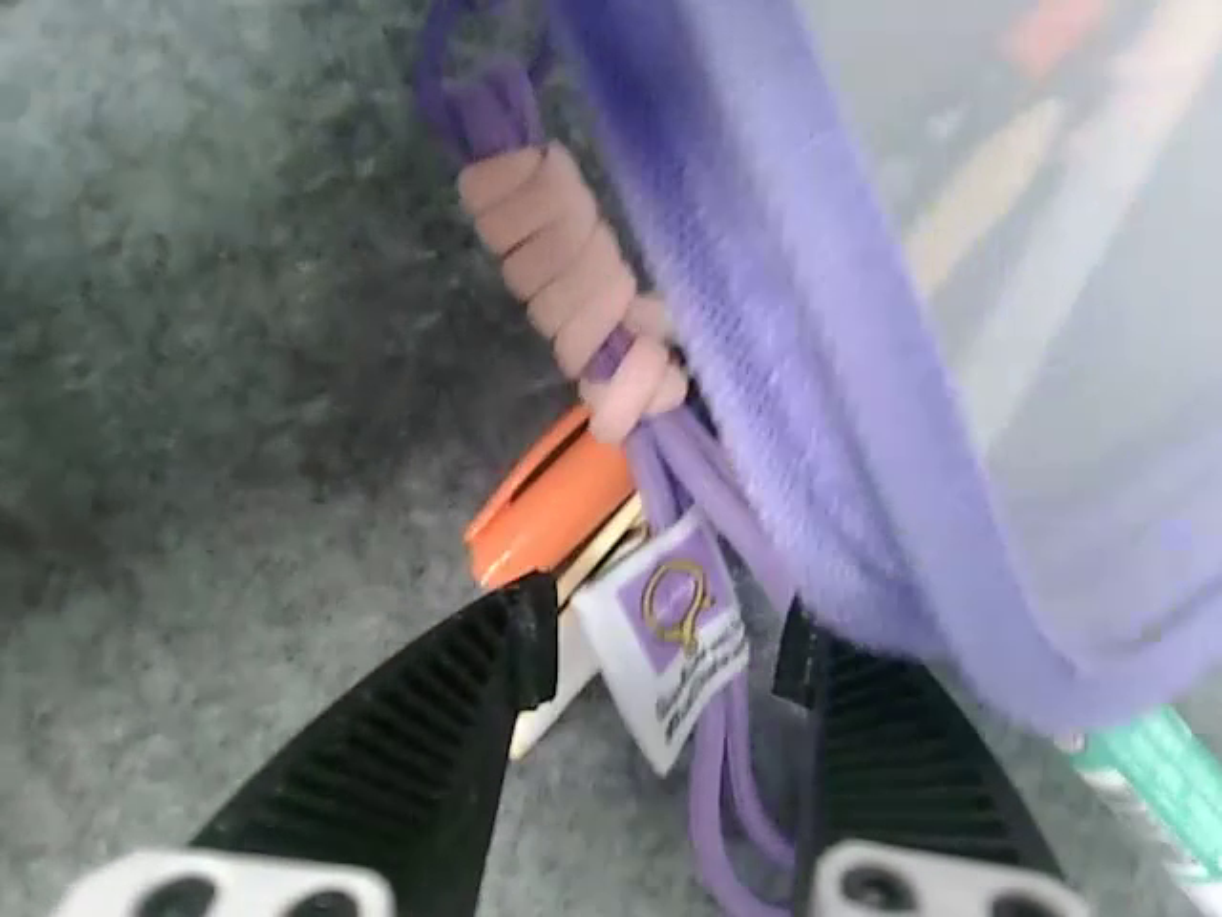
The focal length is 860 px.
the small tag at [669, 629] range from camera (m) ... 0.130
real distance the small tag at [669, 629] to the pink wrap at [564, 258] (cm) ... 5.8
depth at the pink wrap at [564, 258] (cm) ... 12.7
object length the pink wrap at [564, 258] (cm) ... 4.3
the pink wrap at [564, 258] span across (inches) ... 0.6
